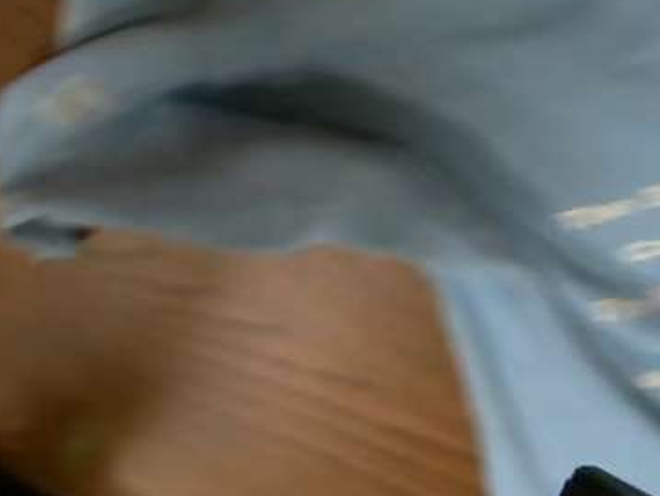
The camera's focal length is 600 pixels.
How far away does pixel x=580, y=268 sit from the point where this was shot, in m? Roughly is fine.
0.22 meters
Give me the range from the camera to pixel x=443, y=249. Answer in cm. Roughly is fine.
23 centimeters
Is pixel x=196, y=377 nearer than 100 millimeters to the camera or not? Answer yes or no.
No
